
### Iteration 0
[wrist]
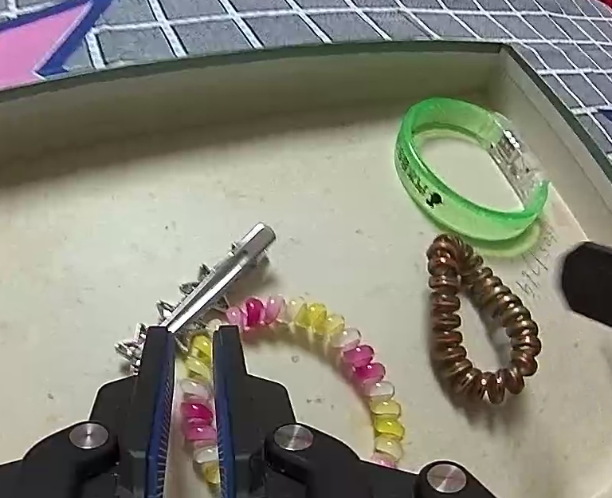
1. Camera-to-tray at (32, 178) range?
I'd say 165 millimetres.
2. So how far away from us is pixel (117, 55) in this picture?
Looks like 220 millimetres.
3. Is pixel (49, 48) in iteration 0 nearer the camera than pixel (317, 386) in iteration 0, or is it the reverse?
That would be pixel (317, 386) in iteration 0.

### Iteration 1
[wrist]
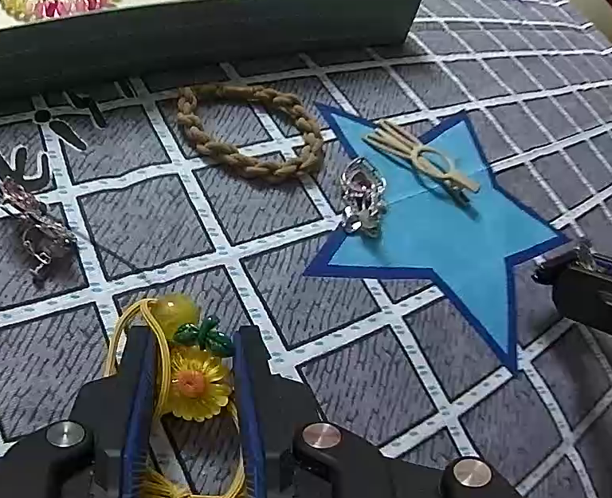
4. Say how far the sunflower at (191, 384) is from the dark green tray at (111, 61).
My estimate is 135 millimetres.
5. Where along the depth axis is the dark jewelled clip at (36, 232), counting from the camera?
Its depth is about 139 millimetres.
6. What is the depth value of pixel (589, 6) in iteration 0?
I'd estimate 435 millimetres.
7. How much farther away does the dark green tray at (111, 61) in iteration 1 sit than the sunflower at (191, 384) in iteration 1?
Looks like 60 millimetres.
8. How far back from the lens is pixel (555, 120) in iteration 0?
About 226 millimetres from the camera.
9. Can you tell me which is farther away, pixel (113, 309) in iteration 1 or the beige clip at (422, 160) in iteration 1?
The beige clip at (422, 160) in iteration 1 lies farther out.
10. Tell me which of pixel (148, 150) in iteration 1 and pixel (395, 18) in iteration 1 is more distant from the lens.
Pixel (395, 18) in iteration 1 is further away.
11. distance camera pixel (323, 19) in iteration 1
It's 219 millimetres away.
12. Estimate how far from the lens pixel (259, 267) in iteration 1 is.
Roughly 159 millimetres.
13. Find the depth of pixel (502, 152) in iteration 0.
Close to 224 millimetres.
